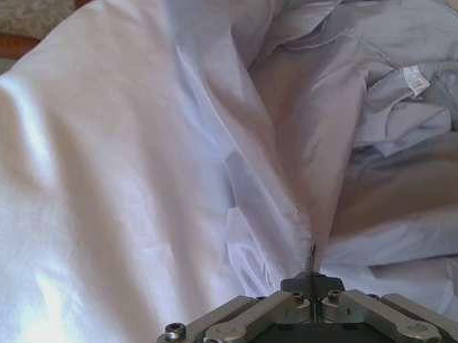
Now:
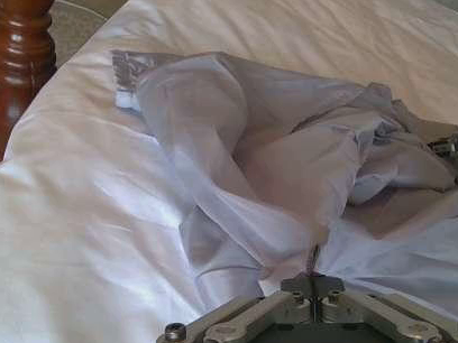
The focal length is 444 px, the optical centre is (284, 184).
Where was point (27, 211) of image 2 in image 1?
[129, 39]
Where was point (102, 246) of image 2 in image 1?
[192, 93]
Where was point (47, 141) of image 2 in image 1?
out of view
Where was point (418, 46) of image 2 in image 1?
out of view
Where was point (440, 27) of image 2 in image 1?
out of view
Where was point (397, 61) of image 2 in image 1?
out of view
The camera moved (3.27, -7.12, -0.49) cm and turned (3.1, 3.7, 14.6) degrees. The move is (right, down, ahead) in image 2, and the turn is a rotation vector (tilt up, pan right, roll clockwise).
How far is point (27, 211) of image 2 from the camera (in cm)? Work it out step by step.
Same point in image 1: (129, 39)
Lens distortion: small
With the camera's turn undone = (129, 39) rotated by (-3.1, -3.7, -14.6) degrees = (69, 109)
Disparity in y = 109 - 211 = -102 px
Pixels from centre = 109 - 184 = -75 px
Depth = (focal length · move down - pixels from centre · move ahead) / disparity = (444 · (-7.12) - (-75) · (-0.49)) / (-102) = (-3161.28 - 36.75) / (-102) = -3198.03 / (-102) = 31.4 cm
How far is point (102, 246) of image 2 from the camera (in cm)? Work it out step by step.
Same point in image 1: (192, 93)
Lens distortion: small
With the camera's turn undone = (192, 93) rotated by (-3.1, -3.7, -14.6) degrees = (146, 146)
Disparity in y = 146 - 246 = -100 px
Pixels from centre = 146 - 184 = -38 px
Depth = (focal length · move down - pixels from centre · move ahead) / disparity = (444 · (-7.12) - (-38) · (-0.49)) / (-100) = (-3161.28 - 18.62) / (-100) = -3179.9 / (-100) = 31.8 cm
